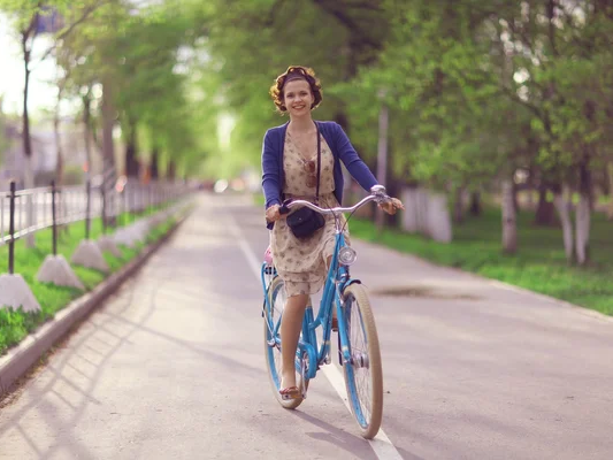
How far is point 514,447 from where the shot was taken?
17.4ft

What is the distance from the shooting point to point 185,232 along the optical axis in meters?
33.1

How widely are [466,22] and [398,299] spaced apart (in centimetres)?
651

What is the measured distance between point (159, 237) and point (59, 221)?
10.8 meters

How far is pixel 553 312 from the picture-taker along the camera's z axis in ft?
38.3

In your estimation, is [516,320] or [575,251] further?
[575,251]

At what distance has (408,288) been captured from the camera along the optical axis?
574 inches

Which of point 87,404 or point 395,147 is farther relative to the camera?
point 395,147

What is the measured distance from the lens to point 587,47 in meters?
15.3

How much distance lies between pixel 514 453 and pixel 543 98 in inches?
478

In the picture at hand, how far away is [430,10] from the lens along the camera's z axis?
18.0 m

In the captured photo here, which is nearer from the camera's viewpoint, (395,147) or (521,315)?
(521,315)

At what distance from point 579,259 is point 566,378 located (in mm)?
10225

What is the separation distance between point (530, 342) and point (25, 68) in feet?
34.0

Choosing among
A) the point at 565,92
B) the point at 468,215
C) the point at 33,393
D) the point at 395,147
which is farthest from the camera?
the point at 468,215

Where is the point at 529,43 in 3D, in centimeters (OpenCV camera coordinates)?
(359, -300, 1626)

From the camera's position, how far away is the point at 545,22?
53.1 feet

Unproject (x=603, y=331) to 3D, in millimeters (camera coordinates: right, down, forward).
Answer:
(2924, 1003, 9972)

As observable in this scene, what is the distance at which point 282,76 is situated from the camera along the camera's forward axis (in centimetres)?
596

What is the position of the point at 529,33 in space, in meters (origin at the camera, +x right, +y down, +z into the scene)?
(3.61, -3.17, 16.35)

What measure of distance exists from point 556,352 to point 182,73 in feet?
89.5

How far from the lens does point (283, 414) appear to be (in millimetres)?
6116

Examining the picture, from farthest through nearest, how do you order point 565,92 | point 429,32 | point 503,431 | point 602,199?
point 602,199
point 429,32
point 565,92
point 503,431
